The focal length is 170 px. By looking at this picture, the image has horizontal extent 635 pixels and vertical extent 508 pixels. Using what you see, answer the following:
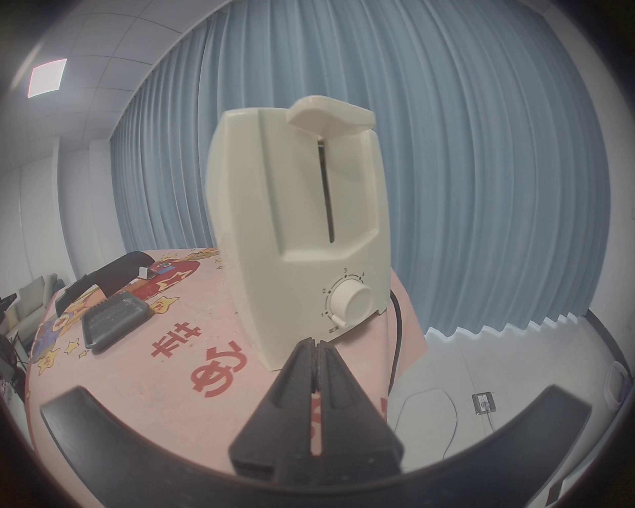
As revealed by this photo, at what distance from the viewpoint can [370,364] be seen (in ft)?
0.33

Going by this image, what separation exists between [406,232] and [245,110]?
0.91 m

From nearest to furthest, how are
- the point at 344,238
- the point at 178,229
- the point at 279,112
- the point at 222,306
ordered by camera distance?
the point at 279,112
the point at 344,238
the point at 222,306
the point at 178,229

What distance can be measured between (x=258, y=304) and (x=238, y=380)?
60mm

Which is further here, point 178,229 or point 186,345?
point 178,229

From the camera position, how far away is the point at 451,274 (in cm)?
79.8

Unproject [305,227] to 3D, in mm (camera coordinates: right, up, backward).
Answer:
(-7, 15, -97)

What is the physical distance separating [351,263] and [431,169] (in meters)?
0.88

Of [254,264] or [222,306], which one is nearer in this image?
[254,264]

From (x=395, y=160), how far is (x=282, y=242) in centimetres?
87.1

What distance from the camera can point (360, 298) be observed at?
0.361 feet

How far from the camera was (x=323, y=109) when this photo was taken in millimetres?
77

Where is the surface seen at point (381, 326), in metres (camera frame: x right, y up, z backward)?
(0.056, -0.063, -0.138)

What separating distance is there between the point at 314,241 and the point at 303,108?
0.07 m

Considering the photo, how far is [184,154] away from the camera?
1.02 metres

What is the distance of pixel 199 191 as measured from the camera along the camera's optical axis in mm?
1077

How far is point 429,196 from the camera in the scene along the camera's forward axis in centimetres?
72.5

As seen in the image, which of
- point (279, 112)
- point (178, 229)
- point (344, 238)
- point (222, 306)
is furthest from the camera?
point (178, 229)

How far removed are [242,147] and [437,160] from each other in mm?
938

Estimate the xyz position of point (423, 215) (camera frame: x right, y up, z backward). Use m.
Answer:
(0.535, 0.192, -0.765)

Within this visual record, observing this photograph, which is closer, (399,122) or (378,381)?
(378,381)

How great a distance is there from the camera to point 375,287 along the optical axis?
0.13 m

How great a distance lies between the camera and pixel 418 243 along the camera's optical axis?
82.3cm
